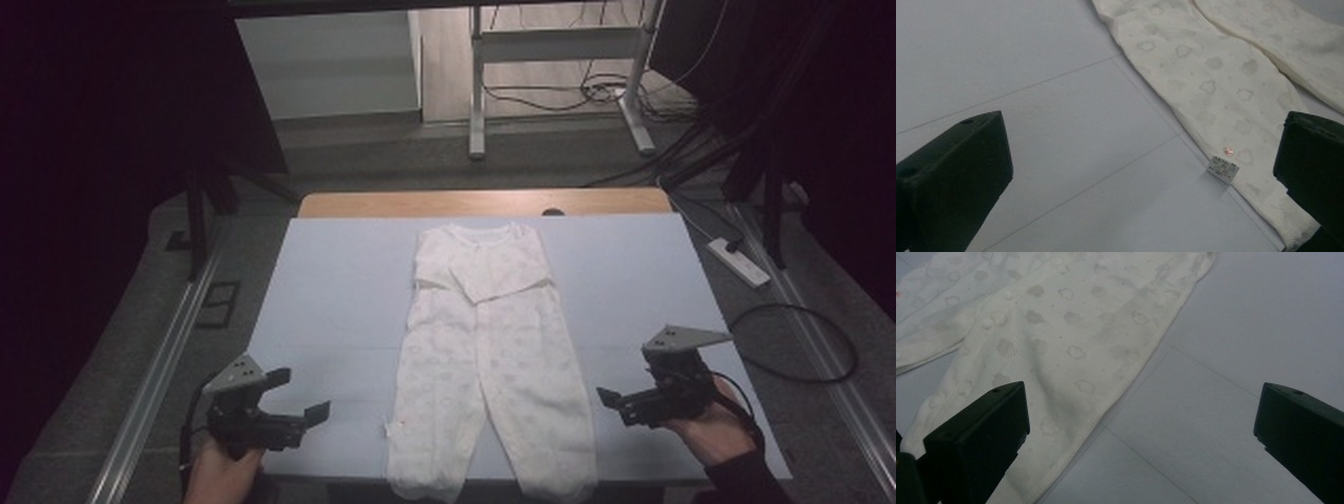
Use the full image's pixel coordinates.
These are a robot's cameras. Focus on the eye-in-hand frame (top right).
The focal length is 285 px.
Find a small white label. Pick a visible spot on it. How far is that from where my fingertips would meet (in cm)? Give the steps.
Where the fingertips would meet: at (1135, 136), depth ~ 10.8 cm
Small white label: at (1224, 169), depth ~ 19.8 cm
Ahead = object depth - fingertip depth = 19.8 - 10.8 = 9.0 cm
Right of the fingertips ~ 6.6 cm
Down from the fingertips ~ 1.9 cm
Distance = sqrt(ahead**2 + right**2 + down**2) = sqrt(9.0**2 + 6.6**2 + 1.9**2) = 11.3 cm
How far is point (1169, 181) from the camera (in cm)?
19.9
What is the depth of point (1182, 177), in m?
0.203
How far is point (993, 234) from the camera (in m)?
0.157
